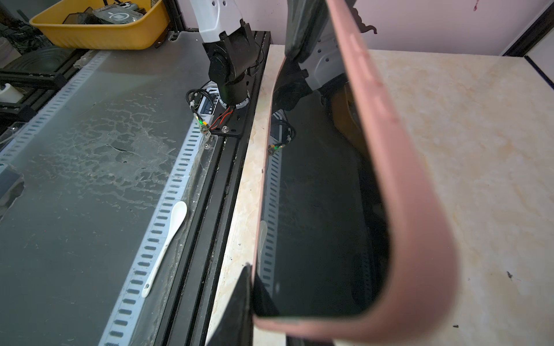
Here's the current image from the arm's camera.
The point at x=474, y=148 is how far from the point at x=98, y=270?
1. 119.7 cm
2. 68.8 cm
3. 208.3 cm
2.
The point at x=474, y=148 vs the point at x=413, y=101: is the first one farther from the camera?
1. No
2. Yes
1.
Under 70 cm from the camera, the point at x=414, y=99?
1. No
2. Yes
2.
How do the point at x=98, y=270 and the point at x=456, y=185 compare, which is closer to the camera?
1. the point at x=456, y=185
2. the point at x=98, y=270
2.
